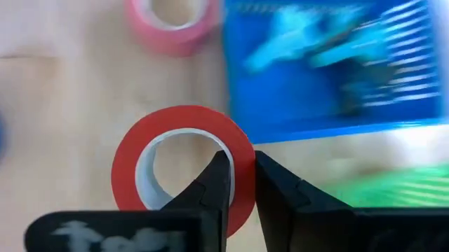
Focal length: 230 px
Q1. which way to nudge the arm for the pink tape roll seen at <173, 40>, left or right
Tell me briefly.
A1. My answer: left.

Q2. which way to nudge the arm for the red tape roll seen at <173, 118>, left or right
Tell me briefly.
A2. My answer: left.

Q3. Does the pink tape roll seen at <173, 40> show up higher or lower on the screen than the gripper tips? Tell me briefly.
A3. In the 2D image, the pink tape roll seen at <173, 40> appears higher than the gripper tips.

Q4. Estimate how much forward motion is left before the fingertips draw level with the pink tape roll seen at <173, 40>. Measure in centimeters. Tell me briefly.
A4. 6.9 centimetres more.

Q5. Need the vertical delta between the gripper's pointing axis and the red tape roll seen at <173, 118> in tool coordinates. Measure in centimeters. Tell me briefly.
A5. Nudge it 2.6 centimetres up.

